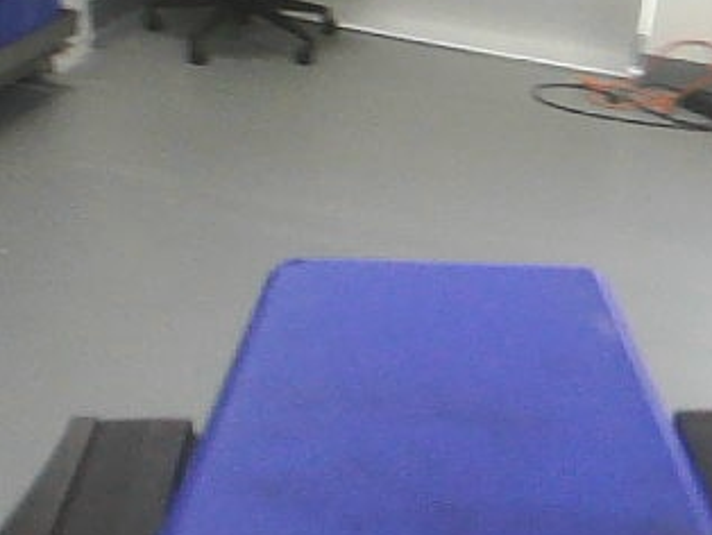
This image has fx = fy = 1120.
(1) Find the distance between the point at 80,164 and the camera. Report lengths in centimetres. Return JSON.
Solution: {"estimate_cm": 248}
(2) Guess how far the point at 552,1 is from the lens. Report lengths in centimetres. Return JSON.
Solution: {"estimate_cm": 313}
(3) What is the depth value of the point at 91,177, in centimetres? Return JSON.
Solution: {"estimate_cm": 243}
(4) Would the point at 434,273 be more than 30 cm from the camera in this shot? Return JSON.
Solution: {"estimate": false}
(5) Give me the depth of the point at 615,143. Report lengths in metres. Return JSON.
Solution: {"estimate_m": 2.76}
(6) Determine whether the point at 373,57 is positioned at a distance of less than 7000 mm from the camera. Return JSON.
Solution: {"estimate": true}
